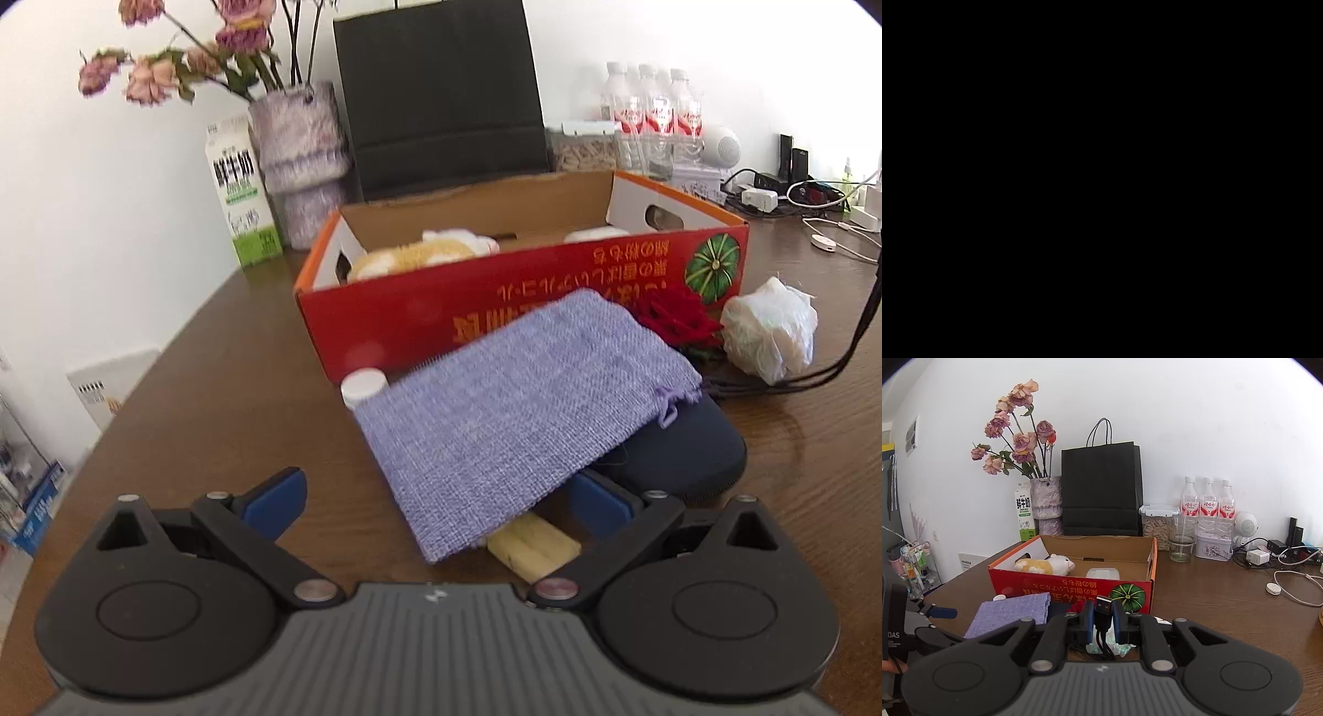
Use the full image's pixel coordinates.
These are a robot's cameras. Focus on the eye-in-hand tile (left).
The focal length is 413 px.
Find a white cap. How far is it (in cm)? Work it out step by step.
Location: (360, 383)
Endpoints: (342, 398), (382, 372)
Span in pixels = √((382 − 342)² + (398 − 372)²) = 48 px
True span ≈ 3.0 cm
Distance from the camera = focal length × true span ÷ span in pixels = 413 × 3.0 ÷ 48 = 25.8 cm
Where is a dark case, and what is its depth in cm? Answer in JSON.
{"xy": [684, 457], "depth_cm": 14.1}
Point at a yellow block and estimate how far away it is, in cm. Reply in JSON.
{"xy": [531, 545], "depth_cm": 14.2}
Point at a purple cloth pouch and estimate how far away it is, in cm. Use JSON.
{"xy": [518, 408], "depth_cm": 17.0}
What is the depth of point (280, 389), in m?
0.278
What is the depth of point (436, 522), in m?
0.144
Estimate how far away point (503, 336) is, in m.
0.205
